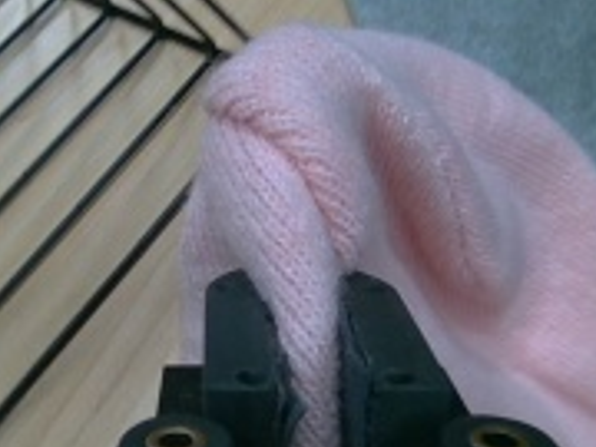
what is distance of the surface at (21, 279) to the camera
Answer in centimeters.
26.1 cm.

camera distance: the surface at (38, 339) less than the surface at (577, 104)?
Yep.

Find the depth of the surface at (173, 173). Answer in centimeters.
28.5 cm.

What's the depth of the surface at (71, 153) in this frame, in centimeters?
29.3 cm.

How far is the surface at (38, 339) located from the surface at (173, 173), in centimeters?
8.4 cm.

How far does the camera sit from the surface at (273, 14), in centimeters?
33.1 cm.

Estimate how far from the lens the surface at (44, 97) is. Answer in centimeters.
31.0 cm.

